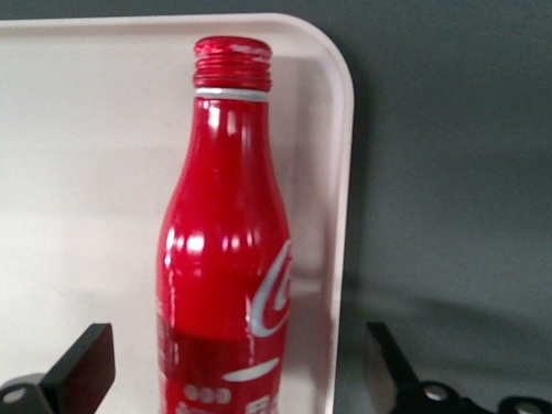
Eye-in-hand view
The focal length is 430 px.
### What's the camera's distance to the coke bottle at pixel [223, 284]?
0.145 m

### Please compute the straight-line distance between pixel [400, 25] and the coke bottle at pixel [223, 284].
0.122 m

### Guess how far pixel [270, 241] is from the lens.
0.150 m

### Camera-to-pixel [119, 293] range?
0.208 m

### Is pixel [58, 78] in excess of 0.48 m from the lens?
no

